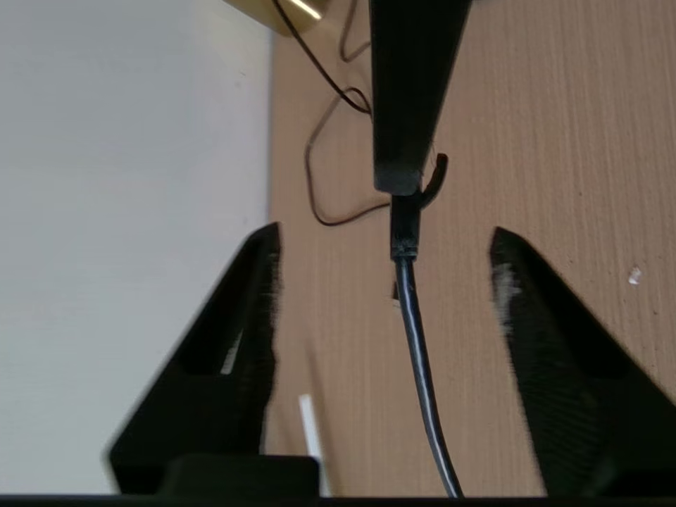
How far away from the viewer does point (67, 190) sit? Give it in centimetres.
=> 39.9 centimetres
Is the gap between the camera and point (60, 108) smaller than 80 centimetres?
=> yes
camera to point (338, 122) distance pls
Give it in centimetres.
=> 50.8 centimetres
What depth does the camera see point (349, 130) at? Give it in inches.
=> 19.5 inches
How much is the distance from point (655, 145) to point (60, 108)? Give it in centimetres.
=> 47.1 centimetres
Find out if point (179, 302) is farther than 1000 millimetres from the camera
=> no
